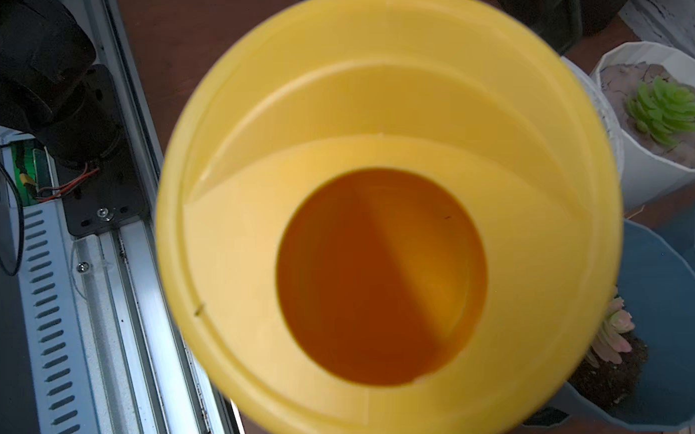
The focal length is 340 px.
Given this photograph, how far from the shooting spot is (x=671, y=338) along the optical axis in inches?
8.90

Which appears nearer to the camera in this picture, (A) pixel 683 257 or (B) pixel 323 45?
(B) pixel 323 45

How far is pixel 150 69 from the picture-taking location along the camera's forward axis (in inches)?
17.11

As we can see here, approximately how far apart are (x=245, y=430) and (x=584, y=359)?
0.896 feet

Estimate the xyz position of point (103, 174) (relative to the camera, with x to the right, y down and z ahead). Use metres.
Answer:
(-0.242, -0.038, 0.356)

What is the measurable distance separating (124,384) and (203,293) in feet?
0.99

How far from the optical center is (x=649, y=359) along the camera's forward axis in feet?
0.76

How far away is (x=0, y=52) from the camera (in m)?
0.25

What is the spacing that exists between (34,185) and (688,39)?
2.765 ft

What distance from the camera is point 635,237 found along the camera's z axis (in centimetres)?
24.5

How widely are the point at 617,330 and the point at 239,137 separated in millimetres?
289

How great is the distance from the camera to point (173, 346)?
30.4cm

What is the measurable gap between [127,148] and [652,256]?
1.595 ft

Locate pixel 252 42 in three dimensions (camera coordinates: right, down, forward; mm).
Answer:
(-17, -30, 66)

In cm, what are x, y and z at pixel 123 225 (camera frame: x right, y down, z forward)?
(-21.8, 0.9, 34.6)

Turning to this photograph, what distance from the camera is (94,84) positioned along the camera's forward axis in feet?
1.32

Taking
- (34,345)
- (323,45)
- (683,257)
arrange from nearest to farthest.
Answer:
(323,45) → (683,257) → (34,345)

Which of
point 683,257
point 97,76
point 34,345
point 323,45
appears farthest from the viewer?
point 97,76

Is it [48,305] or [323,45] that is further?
[48,305]

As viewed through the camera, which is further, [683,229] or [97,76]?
[97,76]

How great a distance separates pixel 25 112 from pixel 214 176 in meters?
0.32

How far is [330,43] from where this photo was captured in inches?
2.50

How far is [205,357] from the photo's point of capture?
60 millimetres
